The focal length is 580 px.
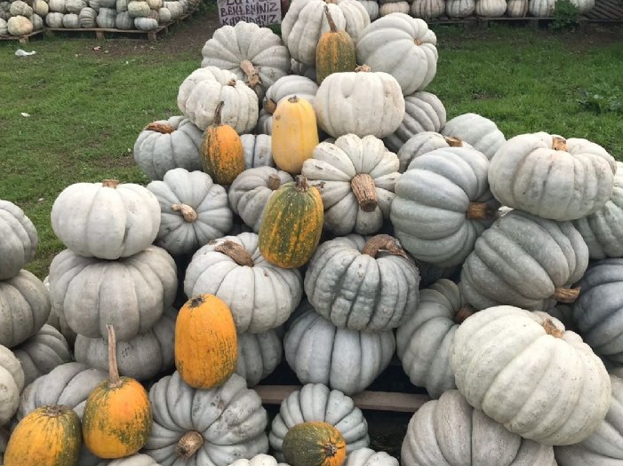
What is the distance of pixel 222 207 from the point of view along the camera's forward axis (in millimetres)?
3325

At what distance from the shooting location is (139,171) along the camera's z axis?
672 centimetres

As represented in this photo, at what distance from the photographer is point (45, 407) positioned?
2449mm

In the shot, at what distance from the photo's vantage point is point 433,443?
250cm

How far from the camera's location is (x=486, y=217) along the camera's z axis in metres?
2.77

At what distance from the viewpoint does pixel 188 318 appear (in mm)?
2507

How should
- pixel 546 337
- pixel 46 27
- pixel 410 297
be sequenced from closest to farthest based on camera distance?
pixel 546 337, pixel 410 297, pixel 46 27

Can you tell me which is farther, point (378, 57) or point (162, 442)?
point (378, 57)

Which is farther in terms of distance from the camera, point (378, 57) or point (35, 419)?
point (378, 57)

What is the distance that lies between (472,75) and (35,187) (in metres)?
6.30

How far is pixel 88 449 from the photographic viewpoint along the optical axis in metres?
2.52

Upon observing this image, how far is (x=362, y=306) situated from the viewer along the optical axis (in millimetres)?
2754

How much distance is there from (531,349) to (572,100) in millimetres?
6616

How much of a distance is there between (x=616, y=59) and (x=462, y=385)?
856cm

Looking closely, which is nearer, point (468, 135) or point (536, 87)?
point (468, 135)

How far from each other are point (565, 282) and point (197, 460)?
5.98 feet

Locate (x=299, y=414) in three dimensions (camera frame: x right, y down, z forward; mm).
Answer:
(-54, 859, 2769)

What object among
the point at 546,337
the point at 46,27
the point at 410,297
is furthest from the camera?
the point at 46,27

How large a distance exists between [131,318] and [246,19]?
5317mm

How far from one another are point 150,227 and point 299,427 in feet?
3.83

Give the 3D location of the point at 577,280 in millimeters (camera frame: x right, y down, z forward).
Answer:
(1241, 220, 2690)

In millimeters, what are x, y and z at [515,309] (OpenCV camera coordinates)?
(877, 329, 2489)

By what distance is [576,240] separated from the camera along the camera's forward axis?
258 centimetres
